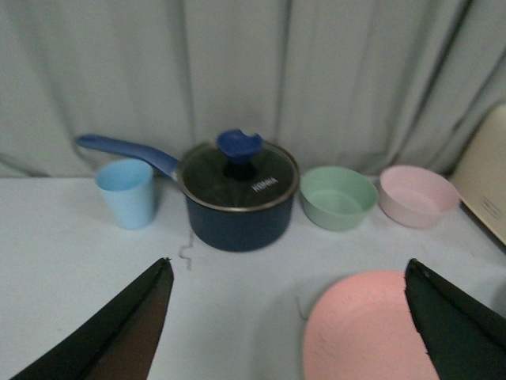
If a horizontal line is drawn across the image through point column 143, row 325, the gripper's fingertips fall above it.
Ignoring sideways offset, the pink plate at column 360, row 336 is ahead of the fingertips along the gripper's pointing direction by 14 cm.
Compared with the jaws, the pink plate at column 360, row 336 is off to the right.
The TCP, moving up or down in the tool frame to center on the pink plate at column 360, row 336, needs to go 24 cm down.
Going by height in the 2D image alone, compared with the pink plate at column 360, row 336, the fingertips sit higher.
